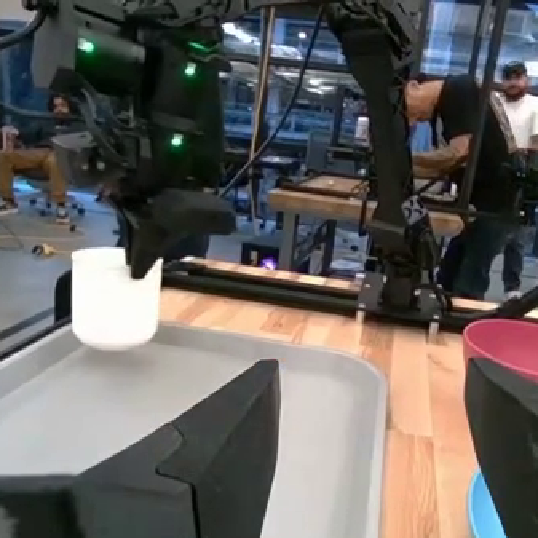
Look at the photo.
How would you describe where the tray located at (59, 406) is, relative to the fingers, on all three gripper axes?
left 24.9 centimeters, down 19.2 centimeters, forward 29.2 centimeters
